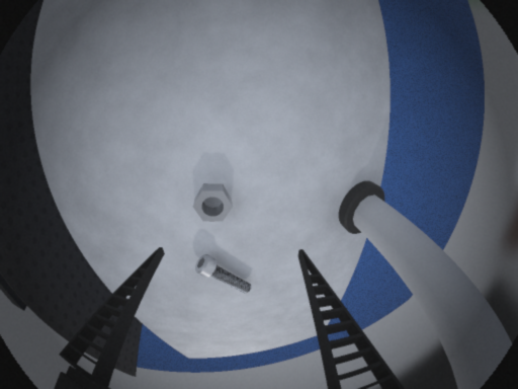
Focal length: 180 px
Operator: move needed by the fingertips to reach the bolt, gripper frame
Roughly is fine.
Robot: 1 inch to the left, 4 inches down and 3 inches forward in the hand's frame.
Operator: With depth held fixed, what translation aligns the gripper with pixel <383, 111>? Roughly is fine.
Robot: Jog 8 inches to the right and 5 inches up.
Operator: what in-plane offset gets the end effector aligned with pixel <213, 105> in the wrist cam view
Roughly is fine.
Robot: Adjust 1 inch to the left and 4 inches up.
